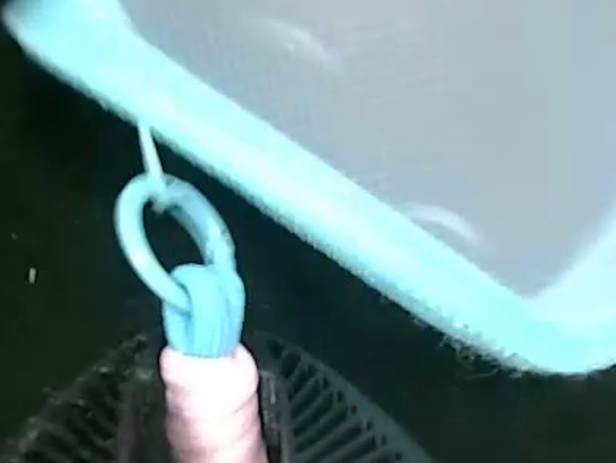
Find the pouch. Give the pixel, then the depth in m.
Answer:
(443,51), 0.143 m

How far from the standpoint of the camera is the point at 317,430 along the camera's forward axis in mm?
105

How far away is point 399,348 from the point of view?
0.155m

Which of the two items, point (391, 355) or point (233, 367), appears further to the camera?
point (391, 355)

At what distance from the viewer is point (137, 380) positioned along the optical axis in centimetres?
11.0

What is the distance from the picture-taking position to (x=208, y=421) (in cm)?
11.1

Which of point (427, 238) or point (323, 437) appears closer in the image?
point (323, 437)

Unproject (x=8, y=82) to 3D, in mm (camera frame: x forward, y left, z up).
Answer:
(132, 56, 28)

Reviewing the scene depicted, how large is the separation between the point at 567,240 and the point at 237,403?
0.082 meters

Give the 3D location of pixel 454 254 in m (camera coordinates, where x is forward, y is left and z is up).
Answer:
(0.152, -0.031, -0.005)

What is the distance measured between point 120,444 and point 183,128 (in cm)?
6.3

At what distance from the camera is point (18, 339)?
14.3cm

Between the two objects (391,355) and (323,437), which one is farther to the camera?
(391,355)

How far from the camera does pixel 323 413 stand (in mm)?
107

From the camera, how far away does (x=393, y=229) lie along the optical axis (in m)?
0.148

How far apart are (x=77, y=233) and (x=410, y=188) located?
0.068 metres

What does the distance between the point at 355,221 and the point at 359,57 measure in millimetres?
32

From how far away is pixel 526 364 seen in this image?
0.158m
